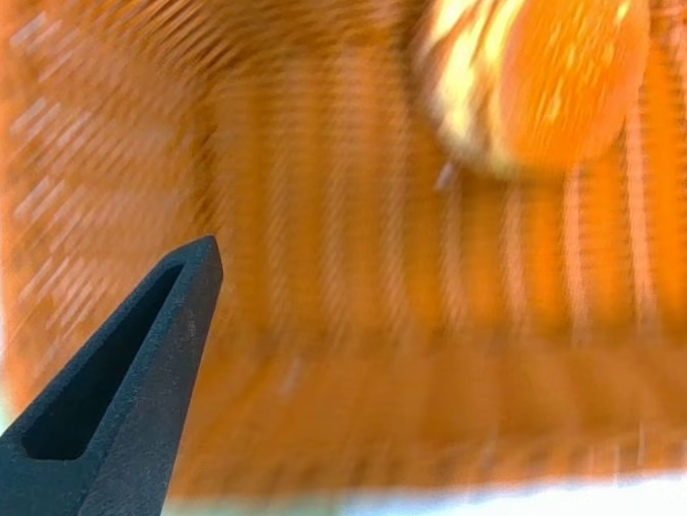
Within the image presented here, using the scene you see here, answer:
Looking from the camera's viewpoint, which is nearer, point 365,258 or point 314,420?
point 314,420

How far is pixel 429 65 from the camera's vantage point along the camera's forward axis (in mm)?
256

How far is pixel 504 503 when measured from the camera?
0.259 m

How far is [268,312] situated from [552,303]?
115 mm

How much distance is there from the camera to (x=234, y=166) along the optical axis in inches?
11.14

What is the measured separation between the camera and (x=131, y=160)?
9.85 inches

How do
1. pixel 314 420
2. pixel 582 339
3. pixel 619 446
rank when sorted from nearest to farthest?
pixel 619 446
pixel 314 420
pixel 582 339

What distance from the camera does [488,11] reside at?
0.760 feet

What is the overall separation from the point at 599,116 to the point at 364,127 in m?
0.093

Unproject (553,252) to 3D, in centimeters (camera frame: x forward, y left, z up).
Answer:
(25.4, -8.3, 0.2)

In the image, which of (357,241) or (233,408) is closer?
(233,408)

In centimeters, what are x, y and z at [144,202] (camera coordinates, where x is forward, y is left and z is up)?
(25.4, 7.3, 2.0)

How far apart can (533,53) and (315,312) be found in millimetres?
129

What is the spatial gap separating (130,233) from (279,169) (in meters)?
0.067

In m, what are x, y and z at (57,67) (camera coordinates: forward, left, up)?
(0.224, 0.091, 0.061)

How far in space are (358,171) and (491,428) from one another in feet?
0.417

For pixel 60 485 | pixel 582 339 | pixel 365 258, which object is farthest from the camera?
pixel 365 258

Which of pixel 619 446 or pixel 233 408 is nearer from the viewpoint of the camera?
pixel 619 446

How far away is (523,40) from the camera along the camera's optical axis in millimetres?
231

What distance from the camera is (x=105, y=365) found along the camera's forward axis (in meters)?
0.093

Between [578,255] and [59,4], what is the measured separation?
0.202 meters

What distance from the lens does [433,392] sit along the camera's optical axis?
0.216 m

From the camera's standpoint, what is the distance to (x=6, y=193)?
20.9 cm
